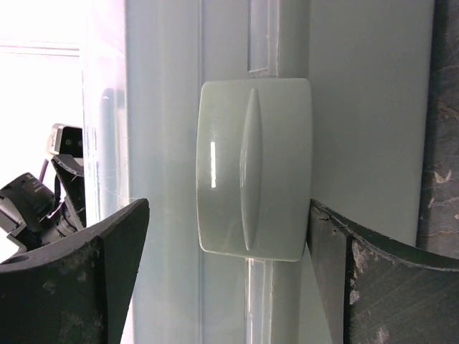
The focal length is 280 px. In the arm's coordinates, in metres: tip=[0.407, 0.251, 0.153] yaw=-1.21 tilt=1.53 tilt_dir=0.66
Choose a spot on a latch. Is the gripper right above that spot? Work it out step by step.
Latch: at (254, 188)
Where the gripper would land: (451, 212)
Gap right in the image ≈ 0.028 m (measured parallel to the ground, though from here the point appears left of the landing spot)
Gap up in the image ≈ 0.001 m
Image right, in the arm's axes = (cos(yaw), sin(yaw)) = (cos(-1.21), sin(-1.21)) = (0.353, -0.936)
Image up, in the arm's axes = (-sin(yaw), cos(yaw)) = (0.936, 0.353)
Move = gap right · image right + gap up · image up = 0.028 · (0.353, -0.936) + 0.001 · (0.936, 0.353) = (0.011, -0.026) m
Target = tip + move = (0.407, 0.251) + (0.011, -0.026) = (0.418, 0.225) m
Length of the move = √(0.011² + (-0.026)²) = 0.028 m
Lined up (within 0.02 m)? 0.028 ≥ 0.02, so no
